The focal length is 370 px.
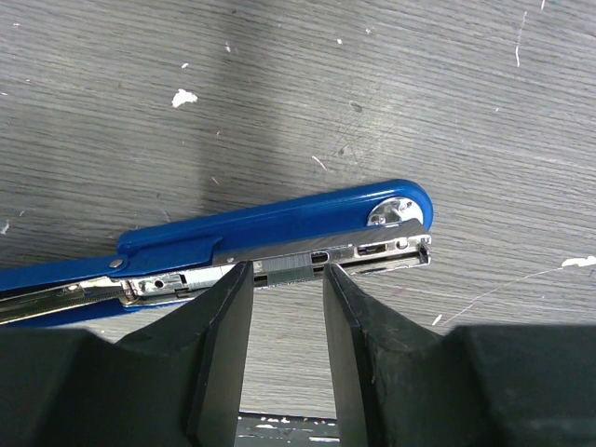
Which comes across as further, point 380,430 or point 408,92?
point 408,92

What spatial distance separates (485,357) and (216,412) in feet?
0.22

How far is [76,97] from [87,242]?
68 mm

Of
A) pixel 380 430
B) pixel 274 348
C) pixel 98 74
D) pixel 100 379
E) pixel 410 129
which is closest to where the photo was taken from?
pixel 100 379

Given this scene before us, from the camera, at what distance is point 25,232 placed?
0.17m

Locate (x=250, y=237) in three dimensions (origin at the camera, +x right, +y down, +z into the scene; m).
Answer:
(-0.020, 0.004, 0.170)

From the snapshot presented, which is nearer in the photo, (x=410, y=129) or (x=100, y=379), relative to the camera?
(x=100, y=379)

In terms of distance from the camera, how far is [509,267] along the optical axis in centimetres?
20.7

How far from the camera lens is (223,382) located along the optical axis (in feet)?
0.30

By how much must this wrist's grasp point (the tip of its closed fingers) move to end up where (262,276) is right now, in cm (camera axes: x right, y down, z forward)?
(-1.1, 0.4, 1.2)

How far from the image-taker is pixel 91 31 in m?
0.14

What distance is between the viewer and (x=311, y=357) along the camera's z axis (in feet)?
0.74

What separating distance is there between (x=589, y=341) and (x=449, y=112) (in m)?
0.15

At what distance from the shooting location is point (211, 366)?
7.7cm

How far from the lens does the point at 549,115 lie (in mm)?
168

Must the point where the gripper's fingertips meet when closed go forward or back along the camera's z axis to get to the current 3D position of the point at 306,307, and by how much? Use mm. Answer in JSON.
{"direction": "forward", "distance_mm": 58}

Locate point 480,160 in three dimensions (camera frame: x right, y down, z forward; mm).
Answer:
(90, -32, 176)

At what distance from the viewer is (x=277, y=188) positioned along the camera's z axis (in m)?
0.17

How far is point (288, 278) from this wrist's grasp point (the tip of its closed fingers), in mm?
15

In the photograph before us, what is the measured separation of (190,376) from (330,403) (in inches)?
8.33

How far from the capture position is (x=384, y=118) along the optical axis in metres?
0.16

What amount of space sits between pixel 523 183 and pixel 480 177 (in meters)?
0.03

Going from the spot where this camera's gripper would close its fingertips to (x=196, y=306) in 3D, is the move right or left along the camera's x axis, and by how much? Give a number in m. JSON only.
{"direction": "left", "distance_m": 0.023}

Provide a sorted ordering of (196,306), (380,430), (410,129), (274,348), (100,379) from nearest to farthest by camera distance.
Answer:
1. (100,379)
2. (380,430)
3. (196,306)
4. (410,129)
5. (274,348)

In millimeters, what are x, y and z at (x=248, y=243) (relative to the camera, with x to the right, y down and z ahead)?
(-21, 7, 168)

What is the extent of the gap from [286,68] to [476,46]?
0.08 m
